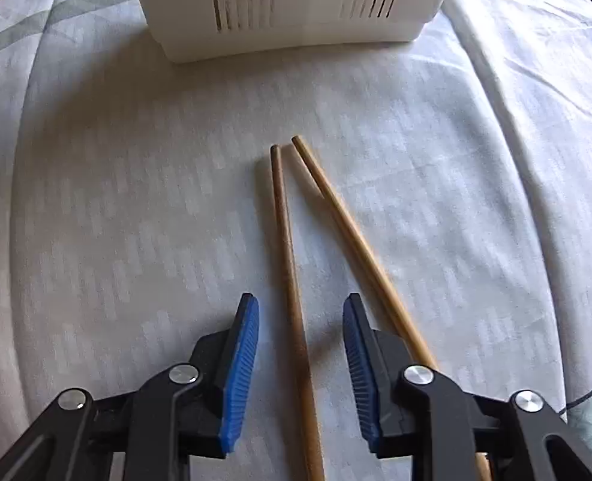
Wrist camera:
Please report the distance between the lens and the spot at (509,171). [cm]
Estimated at 15.1 cm.

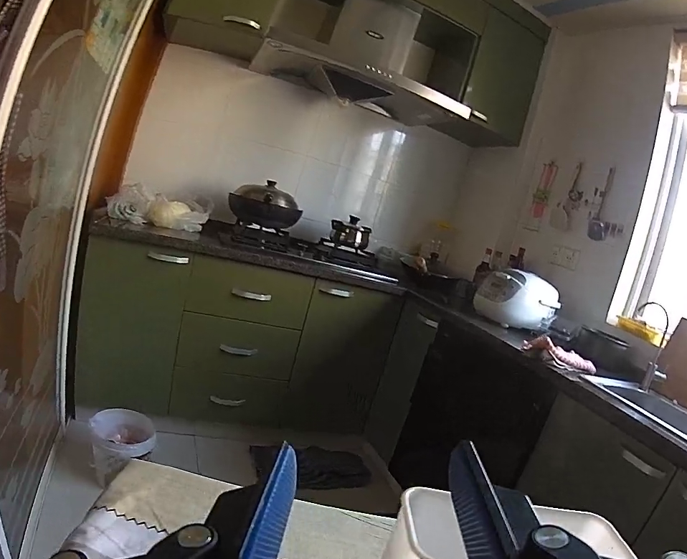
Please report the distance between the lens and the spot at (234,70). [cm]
Estimated at 189.3 cm.

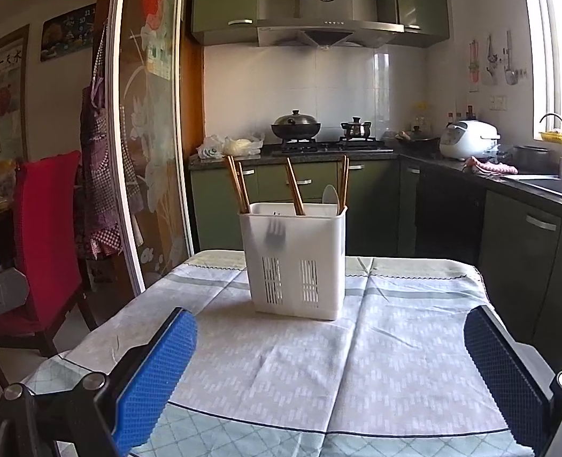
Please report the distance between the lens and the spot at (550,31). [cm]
Estimated at 106.5 cm.

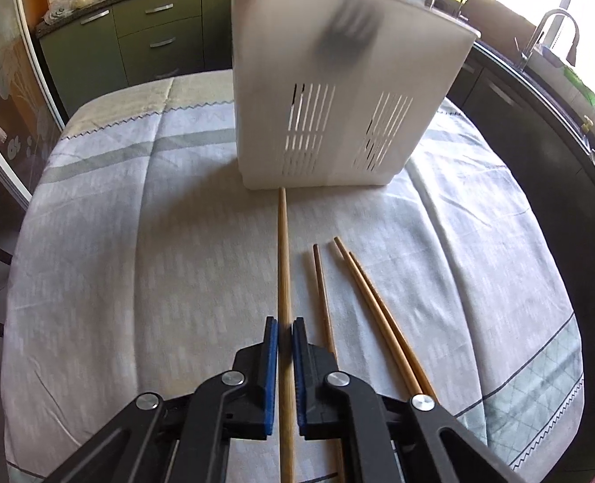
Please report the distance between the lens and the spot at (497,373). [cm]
Estimated at 15.8 cm.

